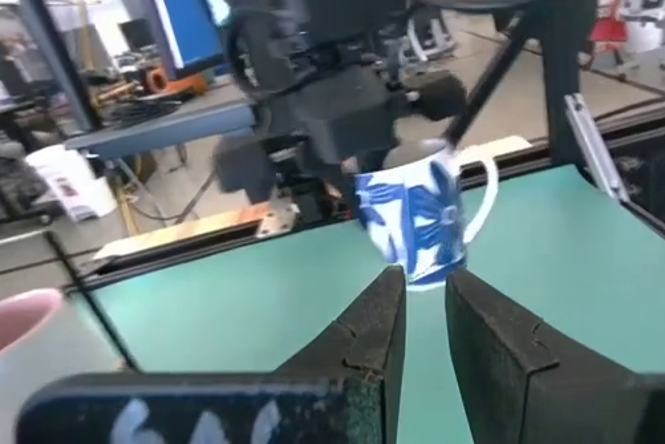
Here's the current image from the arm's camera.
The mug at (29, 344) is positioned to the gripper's left.
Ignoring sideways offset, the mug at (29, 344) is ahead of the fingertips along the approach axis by 14 cm.
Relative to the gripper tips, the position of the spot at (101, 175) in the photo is higher.
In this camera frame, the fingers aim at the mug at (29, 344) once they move down.
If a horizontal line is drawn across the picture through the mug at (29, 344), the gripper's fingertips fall above it.
